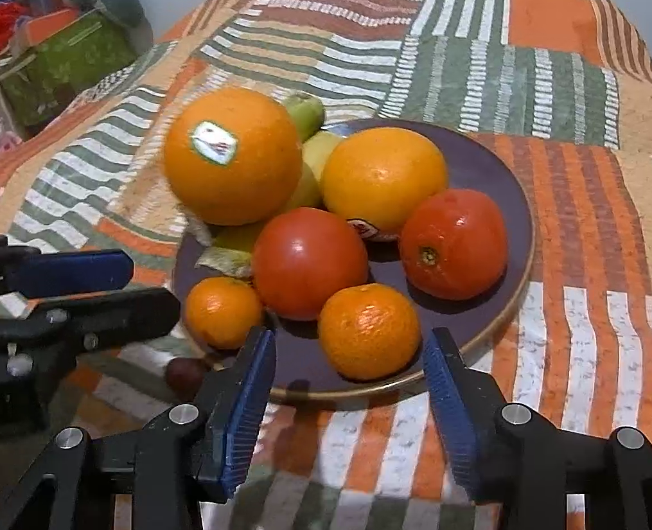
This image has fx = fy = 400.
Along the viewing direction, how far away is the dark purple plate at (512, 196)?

180 millimeters.

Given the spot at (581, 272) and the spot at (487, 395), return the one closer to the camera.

The spot at (487, 395).

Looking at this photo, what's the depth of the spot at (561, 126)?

281 millimeters.

